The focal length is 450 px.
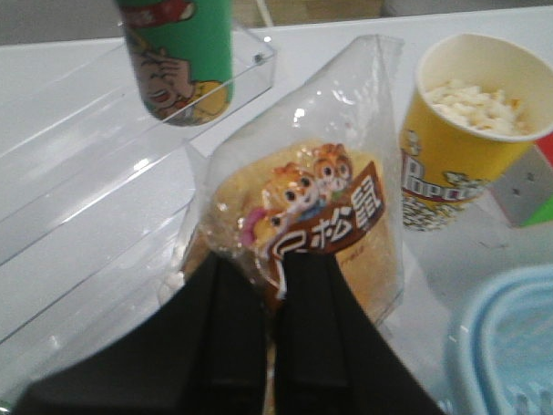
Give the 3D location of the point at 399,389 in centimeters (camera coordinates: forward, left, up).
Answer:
(7.5, -2.0, -2.9)

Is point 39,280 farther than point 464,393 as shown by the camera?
Yes

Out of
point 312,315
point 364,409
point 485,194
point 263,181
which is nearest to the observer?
point 364,409

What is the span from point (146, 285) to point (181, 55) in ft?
0.849

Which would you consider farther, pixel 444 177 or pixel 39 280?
pixel 39 280

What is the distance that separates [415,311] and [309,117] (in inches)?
14.24

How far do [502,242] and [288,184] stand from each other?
1.462 feet

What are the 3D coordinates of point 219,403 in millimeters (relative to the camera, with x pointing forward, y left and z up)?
(78, 10, -33)

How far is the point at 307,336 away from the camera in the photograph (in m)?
0.084

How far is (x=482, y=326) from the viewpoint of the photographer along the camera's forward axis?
0.247m

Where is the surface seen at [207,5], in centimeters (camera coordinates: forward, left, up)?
(25.7, 4.1, 11.8)

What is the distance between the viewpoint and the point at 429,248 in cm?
48.3

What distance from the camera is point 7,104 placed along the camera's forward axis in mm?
569

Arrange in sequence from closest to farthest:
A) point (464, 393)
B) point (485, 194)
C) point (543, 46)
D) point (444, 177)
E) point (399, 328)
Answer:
point (464, 393) → point (444, 177) → point (399, 328) → point (485, 194) → point (543, 46)

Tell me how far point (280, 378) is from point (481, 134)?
0.303m

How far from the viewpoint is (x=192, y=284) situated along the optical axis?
10.0 cm

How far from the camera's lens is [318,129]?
0.132 metres

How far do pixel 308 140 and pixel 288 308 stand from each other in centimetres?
5.3

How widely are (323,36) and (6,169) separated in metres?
0.461

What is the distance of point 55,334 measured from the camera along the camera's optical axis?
0.425 meters

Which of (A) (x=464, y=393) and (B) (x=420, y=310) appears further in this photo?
(B) (x=420, y=310)

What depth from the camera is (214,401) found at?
78mm

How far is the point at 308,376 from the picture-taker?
0.075 meters
